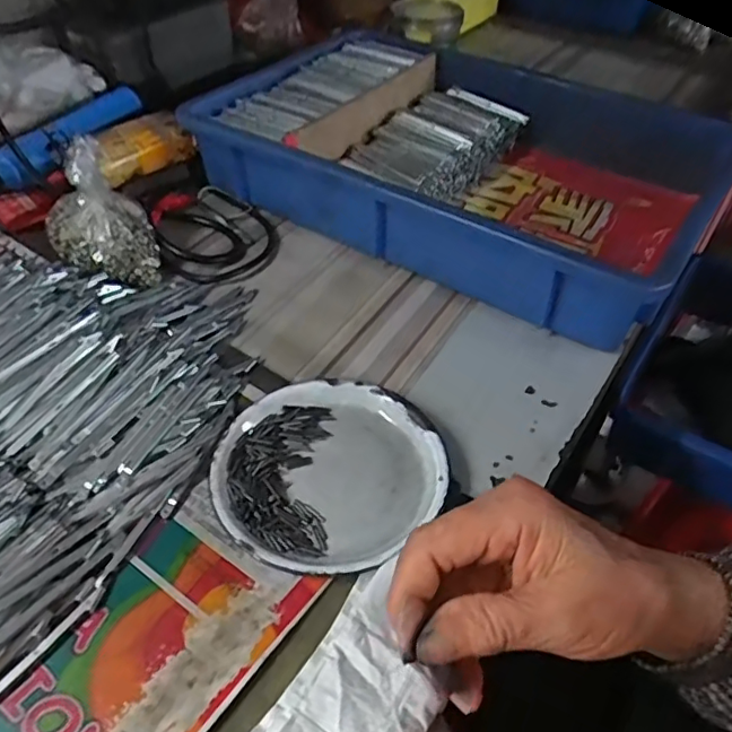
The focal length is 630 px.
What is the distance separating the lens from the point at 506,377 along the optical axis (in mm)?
450

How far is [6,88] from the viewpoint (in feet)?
1.77

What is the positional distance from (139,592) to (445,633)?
0.583 feet

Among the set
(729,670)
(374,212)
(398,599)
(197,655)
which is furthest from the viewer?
(374,212)

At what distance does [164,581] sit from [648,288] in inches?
13.18

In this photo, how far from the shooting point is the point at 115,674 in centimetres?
29.6

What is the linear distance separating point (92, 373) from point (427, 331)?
236 mm

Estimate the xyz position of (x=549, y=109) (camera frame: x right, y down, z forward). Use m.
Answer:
(0.189, -0.264, 0.653)

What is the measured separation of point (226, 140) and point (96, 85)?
0.669ft

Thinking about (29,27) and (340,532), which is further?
(29,27)

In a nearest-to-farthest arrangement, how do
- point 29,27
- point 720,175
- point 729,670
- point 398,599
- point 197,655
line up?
point 398,599, point 729,670, point 197,655, point 720,175, point 29,27

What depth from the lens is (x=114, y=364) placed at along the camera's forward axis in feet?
1.30

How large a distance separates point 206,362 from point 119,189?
22.5 cm

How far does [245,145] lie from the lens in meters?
0.55

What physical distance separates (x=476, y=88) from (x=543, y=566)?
61.9 cm

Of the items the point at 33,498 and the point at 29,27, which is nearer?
the point at 33,498

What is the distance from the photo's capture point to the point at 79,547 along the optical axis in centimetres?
33.5

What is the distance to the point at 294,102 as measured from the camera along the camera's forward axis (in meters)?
0.60

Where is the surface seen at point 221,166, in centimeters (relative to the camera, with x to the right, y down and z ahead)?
(-13.1, -18.2, 57.9)

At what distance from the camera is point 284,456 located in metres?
0.39

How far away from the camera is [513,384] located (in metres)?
0.44

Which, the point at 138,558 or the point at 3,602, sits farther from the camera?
the point at 138,558

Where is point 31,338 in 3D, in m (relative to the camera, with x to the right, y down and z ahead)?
(-0.209, -0.017, 0.396)
